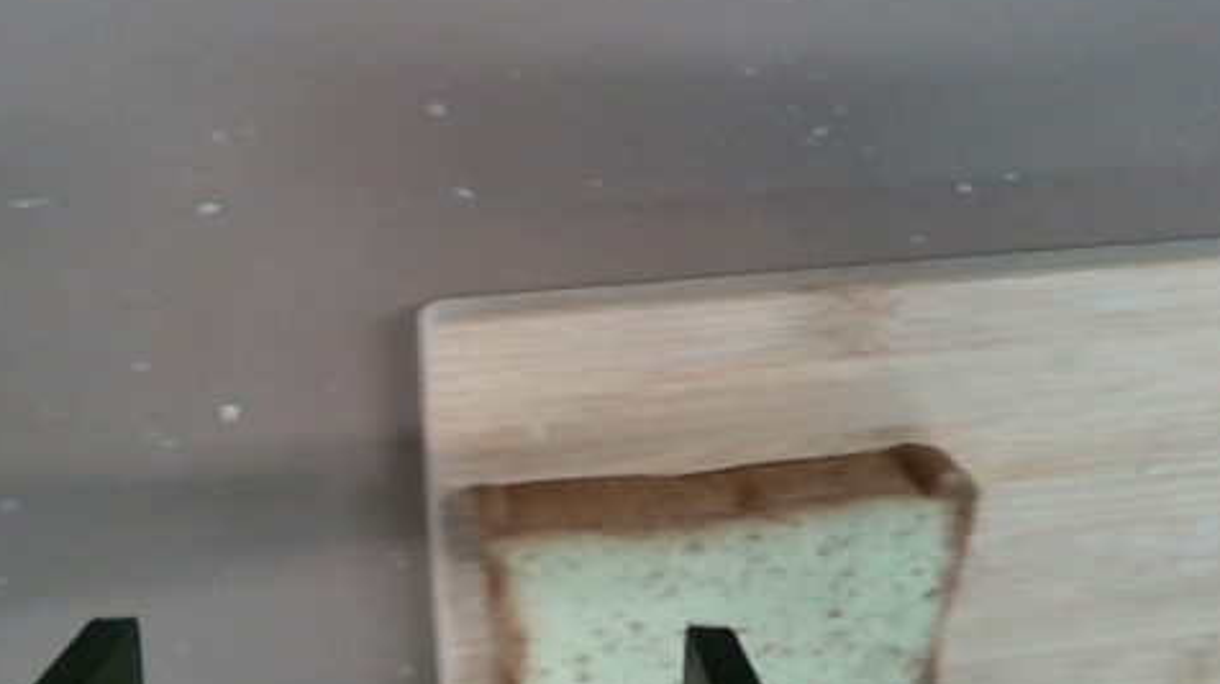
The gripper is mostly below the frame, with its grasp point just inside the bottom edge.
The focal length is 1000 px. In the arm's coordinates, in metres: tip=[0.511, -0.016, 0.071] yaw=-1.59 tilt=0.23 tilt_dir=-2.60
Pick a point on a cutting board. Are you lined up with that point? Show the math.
Cutting board: pixel (1121, 654)
Where the gripper would land: (396, 445)
Error right in the picture ~ 0.194 m
Error up in the picture ~ -0.071 m
Picture right, in the arm's axes = (cos(yaw), sin(yaw)) = (cos(-1.59), sin(-1.59)) = (-0.019, -1.000)
Picture up, in the arm's axes = (-sin(yaw), cos(yaw)) = (1.000, -0.019)
Move = error right * picture right + error up * picture up = 0.194 * (-0.019, -1.000) + (-0.071) * (1.000, -0.019) = (-0.075, -0.193) m
New position = tip + move = (0.511, -0.016) + (-0.075, -0.193) = (0.436, -0.209) m
Length of the move = sqrt((-0.075)**2 + (-0.193)**2) = 0.207 m
Lined up (within 0.02 m)? 0.207 >= 0.02, so no
